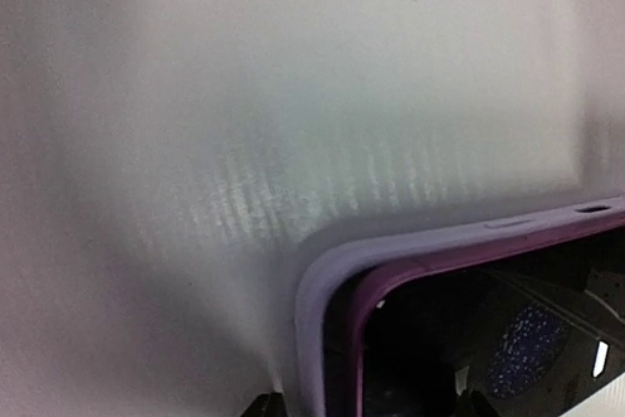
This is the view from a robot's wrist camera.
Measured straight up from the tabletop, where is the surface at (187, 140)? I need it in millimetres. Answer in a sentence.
Its height is 0 mm.
